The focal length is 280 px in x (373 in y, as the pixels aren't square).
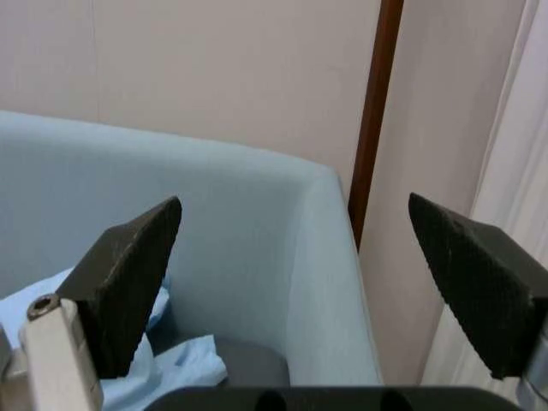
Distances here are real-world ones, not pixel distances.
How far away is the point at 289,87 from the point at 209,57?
0.423 feet

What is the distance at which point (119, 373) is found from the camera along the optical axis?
0.078 metres

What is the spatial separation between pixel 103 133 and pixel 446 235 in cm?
36.7

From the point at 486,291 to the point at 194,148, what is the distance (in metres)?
0.322

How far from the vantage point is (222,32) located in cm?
42.2

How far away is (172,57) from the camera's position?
428mm

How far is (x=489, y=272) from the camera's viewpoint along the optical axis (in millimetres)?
81

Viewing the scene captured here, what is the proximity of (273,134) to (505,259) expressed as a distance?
0.389m

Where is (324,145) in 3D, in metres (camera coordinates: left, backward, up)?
(-0.087, -0.452, 0.076)

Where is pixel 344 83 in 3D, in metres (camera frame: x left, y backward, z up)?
(-0.114, -0.433, 0.145)

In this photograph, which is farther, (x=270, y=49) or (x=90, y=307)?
(x=270, y=49)

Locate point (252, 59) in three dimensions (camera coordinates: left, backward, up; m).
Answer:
(0.029, -0.429, 0.171)

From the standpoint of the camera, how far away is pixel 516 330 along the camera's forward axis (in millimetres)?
73

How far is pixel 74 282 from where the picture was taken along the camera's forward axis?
7.5 cm

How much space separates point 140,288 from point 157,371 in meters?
0.335

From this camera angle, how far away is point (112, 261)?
0.264 feet

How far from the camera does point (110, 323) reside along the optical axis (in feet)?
0.242

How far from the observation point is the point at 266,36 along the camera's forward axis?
1.389ft

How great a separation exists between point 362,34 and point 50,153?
436 mm

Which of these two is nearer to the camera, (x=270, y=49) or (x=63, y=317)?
(x=63, y=317)

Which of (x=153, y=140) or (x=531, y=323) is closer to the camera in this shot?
(x=531, y=323)
